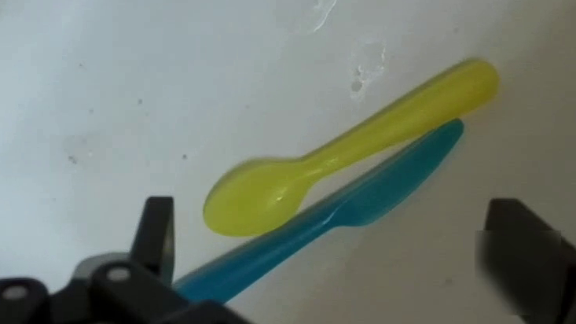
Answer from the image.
Q1. From the camera's point of view, is pixel (x=21, y=78) more than 0.4 meters away?
A1. no

Q2. From the camera's point of view, is pixel (x=557, y=226) more than 0.7 meters away?
A2. no

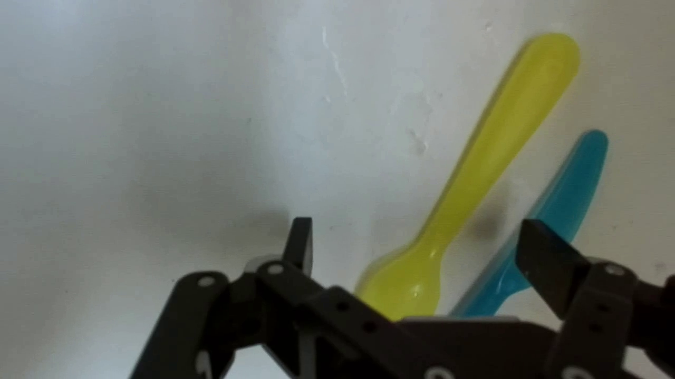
Q3. From the camera's point of view, is pixel (x=172, y=162) more than 0.4 meters away?
A3. no

Q4. From the camera's point of view, is pixel (x=202, y=289) more than 0.17 meters away?
A4. no

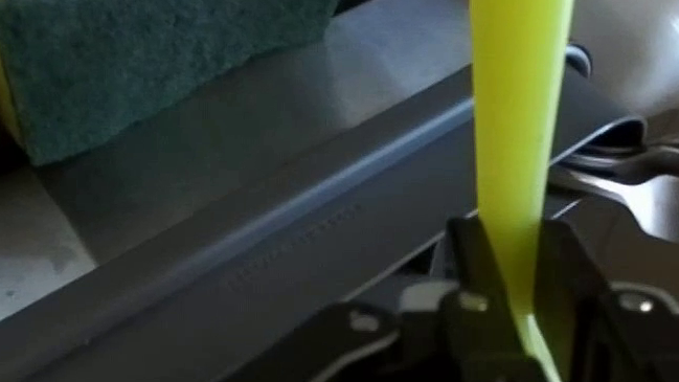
Q5. From the camera's point of view, is pixel (x=184, y=246) more than 0.5 meters away?
A5. no

Q6. From the camera's point of view, is pixel (x=269, y=140) more than 0.1 meters away?
A6. yes

